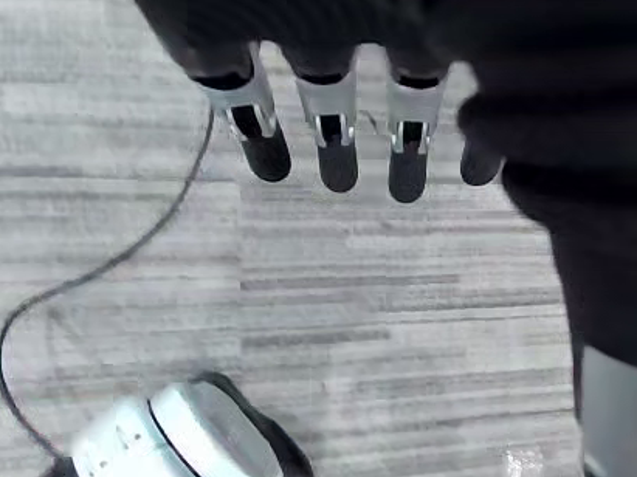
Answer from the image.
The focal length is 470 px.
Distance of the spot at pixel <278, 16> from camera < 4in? Yes.
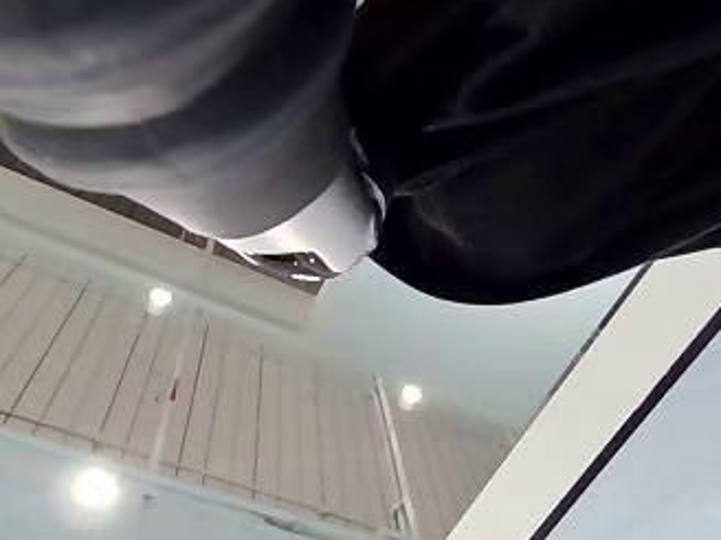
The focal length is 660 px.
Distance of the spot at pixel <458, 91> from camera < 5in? Yes.
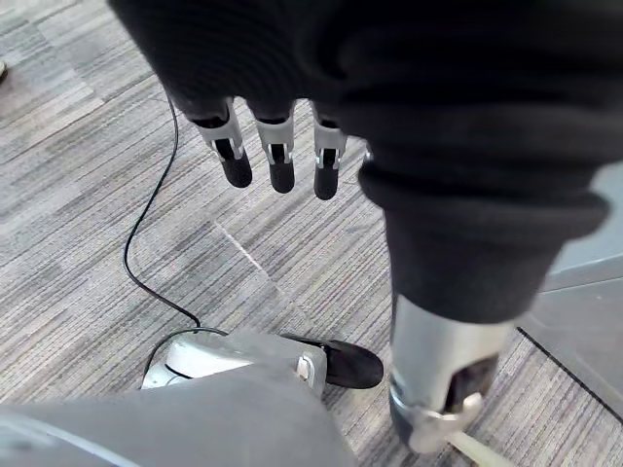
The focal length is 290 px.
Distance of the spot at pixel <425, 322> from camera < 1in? No.
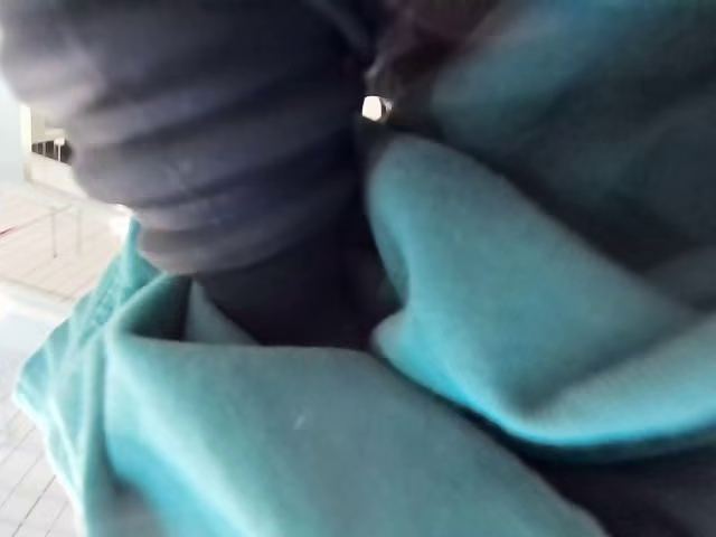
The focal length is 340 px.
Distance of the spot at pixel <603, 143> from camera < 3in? Yes.
